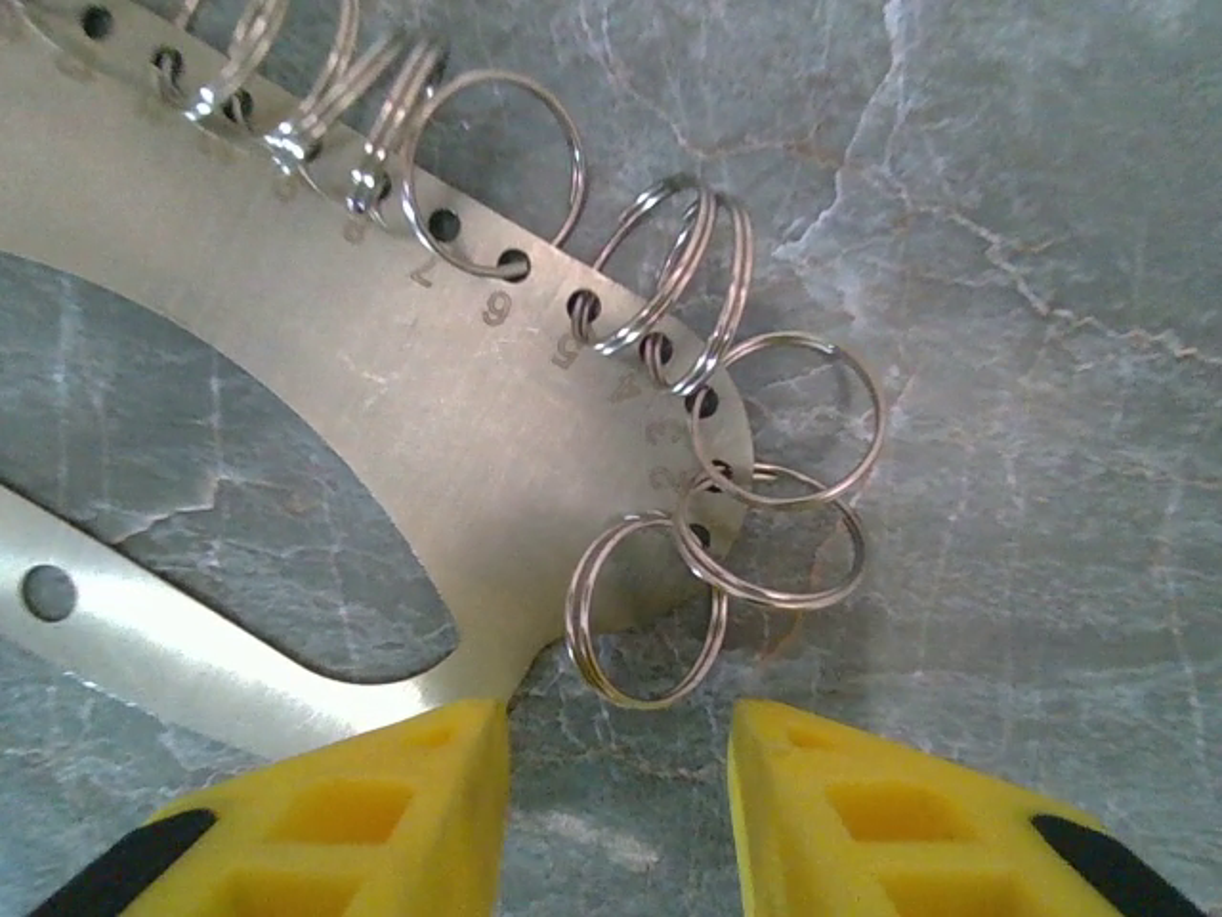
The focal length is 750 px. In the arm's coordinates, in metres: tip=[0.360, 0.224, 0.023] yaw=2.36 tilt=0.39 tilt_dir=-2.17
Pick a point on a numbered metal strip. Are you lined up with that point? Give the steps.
Numbered metal strip: at (434, 373)
Spot straight below the gripper: (624, 714)
Error right in the picture ~ -0.025 m
Error up in the picture ~ 0.045 m
Picture right, in the arm's axes = (cos(yaw), sin(yaw)) = (cos(2.36), sin(2.36)) = (-0.710, 0.704)
Picture up, in the arm's axes = (-sin(yaw), cos(yaw)) = (-0.704, -0.710)
Move = error right * picture right + error up * picture up = -0.025 * (-0.710, 0.704) + 0.045 * (-0.704, -0.710) = (-0.014, -0.050) m
Goal = tip + move = (0.360, 0.224) + (-0.014, -0.050) = (0.346, 0.174) m
Length of the move = sqrt((-0.014)**2 + (-0.050)**2) = 0.052 m
Lined up (within 0.02 m)? 0.052 >= 0.02, so no
